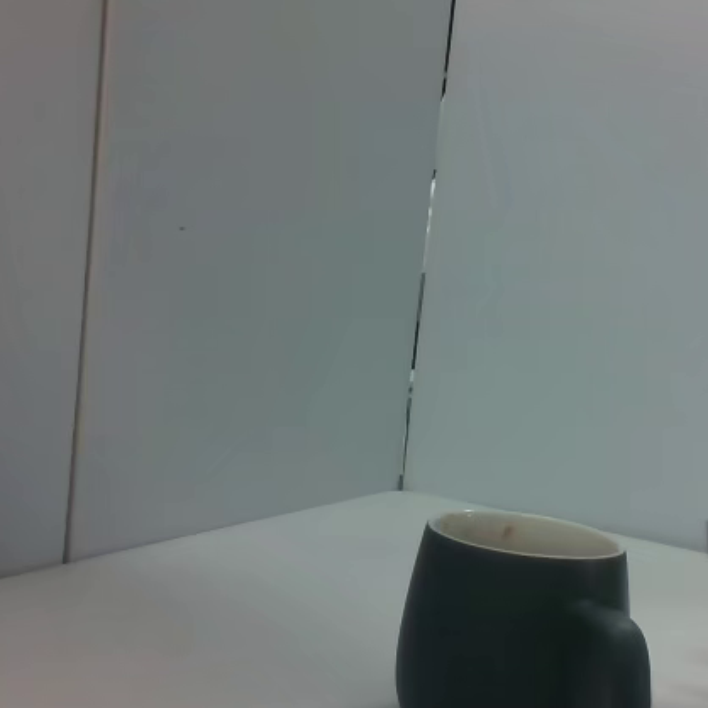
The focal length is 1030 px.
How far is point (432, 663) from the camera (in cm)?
40.4
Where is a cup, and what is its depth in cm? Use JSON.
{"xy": [522, 654], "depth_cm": 38.3}
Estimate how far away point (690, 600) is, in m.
0.676
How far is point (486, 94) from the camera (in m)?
0.897
